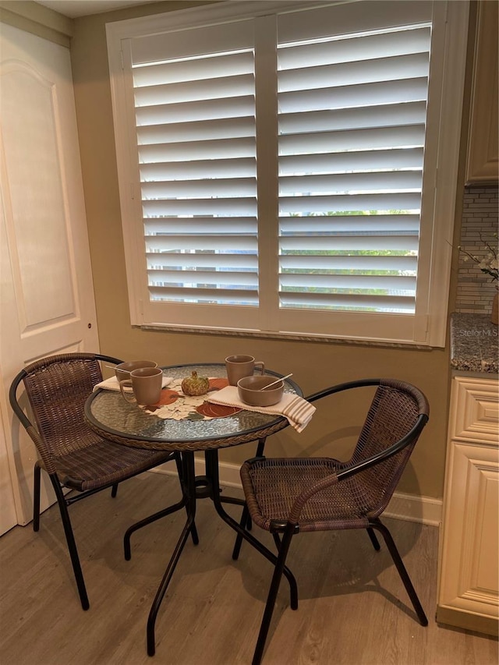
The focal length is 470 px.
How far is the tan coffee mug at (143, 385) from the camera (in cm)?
161.4
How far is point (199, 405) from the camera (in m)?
1.616
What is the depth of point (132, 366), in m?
1.795
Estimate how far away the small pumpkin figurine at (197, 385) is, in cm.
172.1
